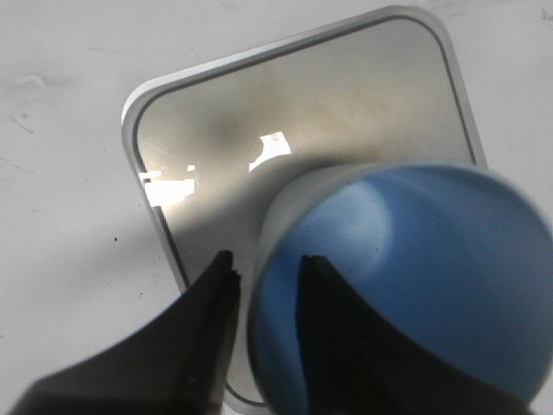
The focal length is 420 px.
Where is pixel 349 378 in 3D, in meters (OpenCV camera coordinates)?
(0.013, 0.035, 0.080)

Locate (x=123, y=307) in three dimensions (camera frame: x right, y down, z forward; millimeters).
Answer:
(-74, 57, 206)

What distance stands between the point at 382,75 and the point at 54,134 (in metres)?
0.149

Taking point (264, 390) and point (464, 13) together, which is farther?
point (464, 13)

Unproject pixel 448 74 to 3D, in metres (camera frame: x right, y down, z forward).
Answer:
(0.073, -0.048, 0.180)

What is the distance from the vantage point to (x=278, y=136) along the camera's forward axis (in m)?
0.171

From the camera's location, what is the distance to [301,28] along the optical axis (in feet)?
0.678

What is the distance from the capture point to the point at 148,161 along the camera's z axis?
166 millimetres

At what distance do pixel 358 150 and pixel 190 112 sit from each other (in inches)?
2.74

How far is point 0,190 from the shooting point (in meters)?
0.195

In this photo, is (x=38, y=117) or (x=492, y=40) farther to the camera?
(x=492, y=40)

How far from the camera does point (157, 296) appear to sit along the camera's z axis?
208mm

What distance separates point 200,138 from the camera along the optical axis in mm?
167

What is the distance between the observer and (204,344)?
0.079 metres

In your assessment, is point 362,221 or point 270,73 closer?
point 270,73

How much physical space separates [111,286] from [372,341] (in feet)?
0.522

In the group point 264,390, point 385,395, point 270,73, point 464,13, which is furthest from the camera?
point 464,13

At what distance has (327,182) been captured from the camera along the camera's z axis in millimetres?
167

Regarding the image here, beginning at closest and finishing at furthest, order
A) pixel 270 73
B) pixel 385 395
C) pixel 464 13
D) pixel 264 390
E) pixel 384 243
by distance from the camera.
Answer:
1. pixel 385 395
2. pixel 264 390
3. pixel 270 73
4. pixel 384 243
5. pixel 464 13

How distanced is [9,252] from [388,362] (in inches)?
7.46

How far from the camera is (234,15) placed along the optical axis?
20.1 cm

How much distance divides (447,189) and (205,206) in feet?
0.328

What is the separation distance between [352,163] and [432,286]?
0.191 ft
